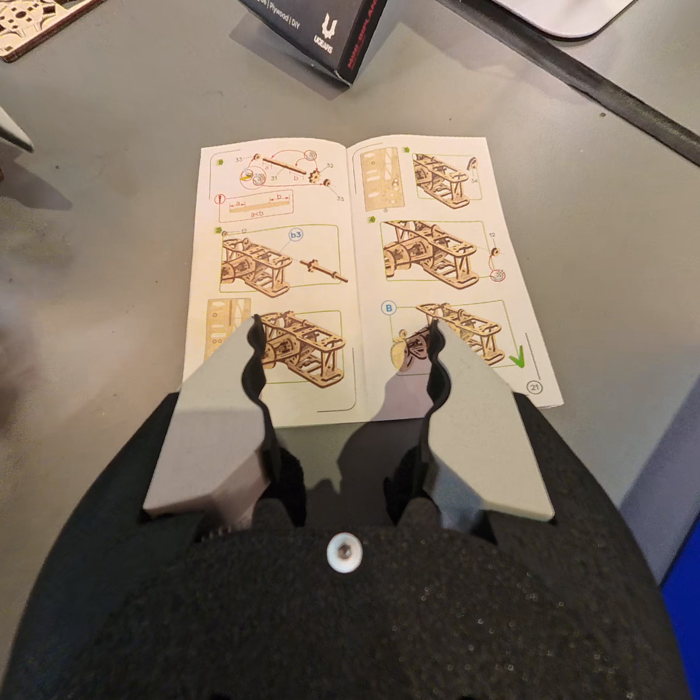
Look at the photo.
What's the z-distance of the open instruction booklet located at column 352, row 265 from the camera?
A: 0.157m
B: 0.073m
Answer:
A
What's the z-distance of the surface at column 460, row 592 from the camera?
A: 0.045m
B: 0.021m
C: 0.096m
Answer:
A
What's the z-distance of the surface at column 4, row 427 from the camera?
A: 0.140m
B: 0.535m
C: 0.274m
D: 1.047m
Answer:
A
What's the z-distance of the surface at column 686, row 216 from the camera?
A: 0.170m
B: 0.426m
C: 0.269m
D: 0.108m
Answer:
A
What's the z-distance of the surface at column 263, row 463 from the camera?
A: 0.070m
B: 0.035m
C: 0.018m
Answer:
A
